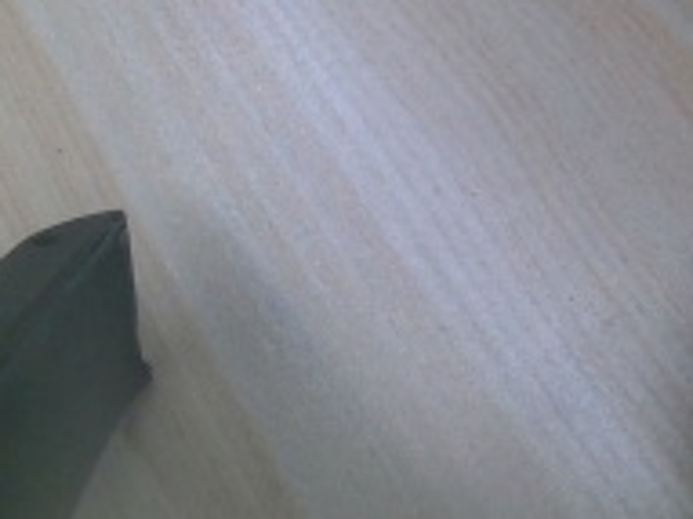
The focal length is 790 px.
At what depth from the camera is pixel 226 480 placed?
0.336ft

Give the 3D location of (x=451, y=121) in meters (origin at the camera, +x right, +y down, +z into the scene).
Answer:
(0.016, -0.021, 0.116)

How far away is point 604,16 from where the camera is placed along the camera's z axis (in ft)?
0.39

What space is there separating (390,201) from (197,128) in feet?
0.10

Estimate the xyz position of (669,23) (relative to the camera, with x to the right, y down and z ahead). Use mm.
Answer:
(51, -37, 119)

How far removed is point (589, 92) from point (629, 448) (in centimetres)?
5.1

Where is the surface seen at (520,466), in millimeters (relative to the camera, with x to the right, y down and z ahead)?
(22, 26, 101)

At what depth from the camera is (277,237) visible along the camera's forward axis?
112mm

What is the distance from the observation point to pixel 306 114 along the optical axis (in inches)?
4.62

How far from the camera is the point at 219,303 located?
10.9 cm

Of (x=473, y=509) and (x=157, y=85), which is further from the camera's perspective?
(x=157, y=85)

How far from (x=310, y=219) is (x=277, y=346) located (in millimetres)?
19

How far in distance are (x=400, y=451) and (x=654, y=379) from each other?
3.5 centimetres

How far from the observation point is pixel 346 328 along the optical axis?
0.352ft

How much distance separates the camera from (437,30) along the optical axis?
0.12 m

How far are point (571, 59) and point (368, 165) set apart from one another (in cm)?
3.6

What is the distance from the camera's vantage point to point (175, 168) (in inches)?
4.56

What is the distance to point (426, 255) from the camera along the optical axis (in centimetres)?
11.0

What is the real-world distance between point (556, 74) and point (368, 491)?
6.6 centimetres
